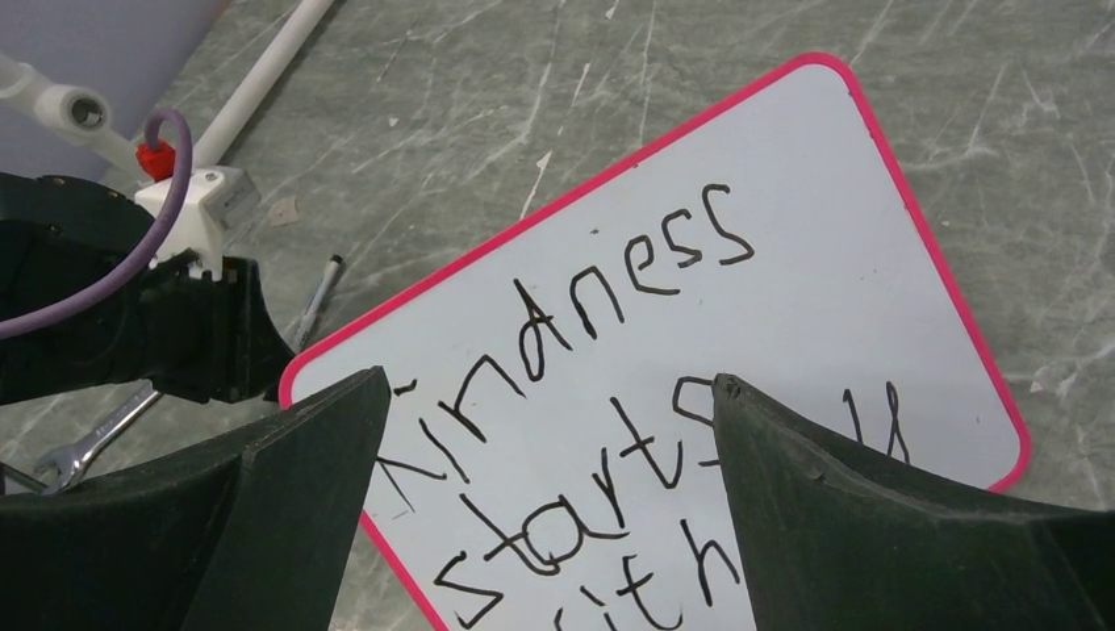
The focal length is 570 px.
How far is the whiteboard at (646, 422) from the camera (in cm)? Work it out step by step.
True size ≈ 34.7 cm
Opposite edges: (395, 571), (937, 250)
Apparent size = sqrt((937 - 395)^2 + (571 - 250)^2) = 630 px
Depth = focal length * true size / apparent size = 570 * 34.7 / 630 = 31.4 cm
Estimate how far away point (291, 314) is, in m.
0.517
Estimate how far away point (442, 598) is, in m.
0.312
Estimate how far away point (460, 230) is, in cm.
51.9
